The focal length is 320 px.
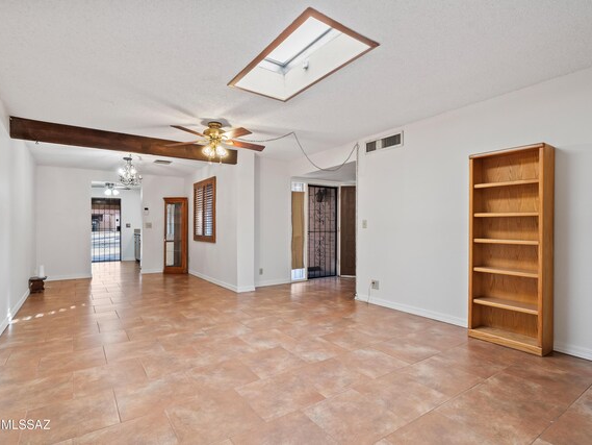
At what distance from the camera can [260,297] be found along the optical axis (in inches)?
214

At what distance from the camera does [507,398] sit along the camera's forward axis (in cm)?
228

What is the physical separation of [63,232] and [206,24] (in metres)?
7.13

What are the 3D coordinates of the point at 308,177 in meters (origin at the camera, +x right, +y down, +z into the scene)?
(0.26, -0.95, 6.87)

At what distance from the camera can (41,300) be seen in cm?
522

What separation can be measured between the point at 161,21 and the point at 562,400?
3.79 metres

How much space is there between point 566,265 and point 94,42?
14.7 ft

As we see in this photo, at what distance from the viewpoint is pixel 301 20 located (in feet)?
7.23

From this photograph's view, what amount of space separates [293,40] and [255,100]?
34.5 inches

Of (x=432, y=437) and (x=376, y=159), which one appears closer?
(x=432, y=437)

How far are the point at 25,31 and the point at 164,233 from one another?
21.7ft

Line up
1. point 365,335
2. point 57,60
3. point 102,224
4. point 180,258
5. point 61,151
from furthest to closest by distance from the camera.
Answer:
1. point 102,224
2. point 180,258
3. point 61,151
4. point 365,335
5. point 57,60

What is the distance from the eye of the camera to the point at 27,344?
3259 millimetres

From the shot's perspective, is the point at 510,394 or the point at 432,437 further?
the point at 510,394

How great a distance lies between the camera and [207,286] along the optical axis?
650 centimetres

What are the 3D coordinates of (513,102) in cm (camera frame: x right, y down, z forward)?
(228, -125, 343)

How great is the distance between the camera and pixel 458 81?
3.18 m

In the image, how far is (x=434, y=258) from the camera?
4.16m

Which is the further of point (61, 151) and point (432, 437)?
point (61, 151)

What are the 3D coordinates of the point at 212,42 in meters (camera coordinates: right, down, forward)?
(-0.64, -1.38, 2.47)

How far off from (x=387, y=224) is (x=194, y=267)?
5.14 meters

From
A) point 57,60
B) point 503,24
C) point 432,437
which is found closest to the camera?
point 432,437

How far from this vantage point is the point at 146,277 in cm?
757
